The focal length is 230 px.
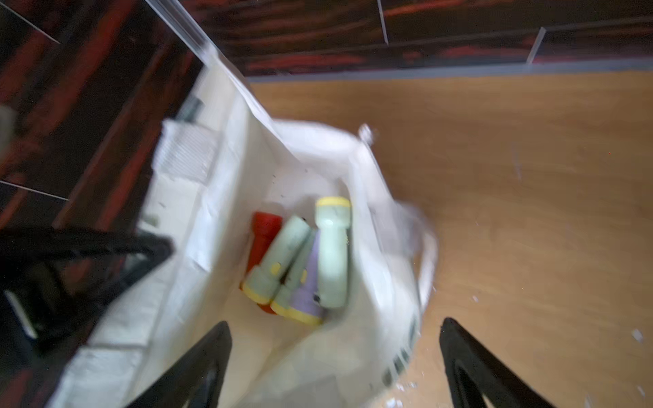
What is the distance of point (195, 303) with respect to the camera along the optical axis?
0.639ft

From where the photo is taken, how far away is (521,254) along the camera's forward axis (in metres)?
0.279

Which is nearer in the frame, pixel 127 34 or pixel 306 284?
pixel 306 284

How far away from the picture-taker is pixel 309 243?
1.060 ft

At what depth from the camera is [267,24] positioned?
46.6cm

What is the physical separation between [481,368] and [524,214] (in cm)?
30.1

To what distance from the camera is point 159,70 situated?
1.638ft

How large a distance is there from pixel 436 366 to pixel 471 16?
0.459 m

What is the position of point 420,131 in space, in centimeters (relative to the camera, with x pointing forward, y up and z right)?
(37.9, 11.1, 15.5)

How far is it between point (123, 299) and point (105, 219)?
1.453 feet

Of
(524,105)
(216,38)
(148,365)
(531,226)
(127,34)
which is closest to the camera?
(148,365)

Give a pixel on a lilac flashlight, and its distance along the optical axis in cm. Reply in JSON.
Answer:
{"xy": [306, 297], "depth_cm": 28.5}

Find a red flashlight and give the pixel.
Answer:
(265,229)

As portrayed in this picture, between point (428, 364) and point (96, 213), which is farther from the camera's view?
point (96, 213)

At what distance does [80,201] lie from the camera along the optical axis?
43.2cm

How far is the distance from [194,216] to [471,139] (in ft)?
1.237

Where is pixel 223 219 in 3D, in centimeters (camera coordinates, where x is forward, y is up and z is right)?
(21.0, -1.4, -9.5)

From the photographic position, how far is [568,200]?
280mm

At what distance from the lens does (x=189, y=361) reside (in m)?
0.074
